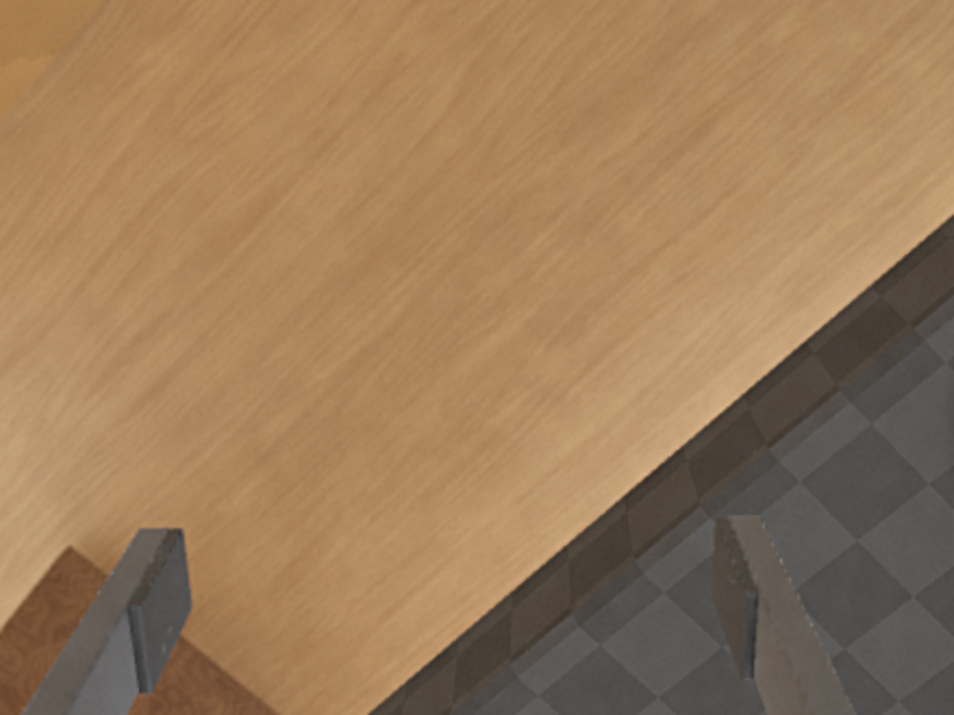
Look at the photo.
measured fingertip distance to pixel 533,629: 0.067 m
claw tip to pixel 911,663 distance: 0.102 m
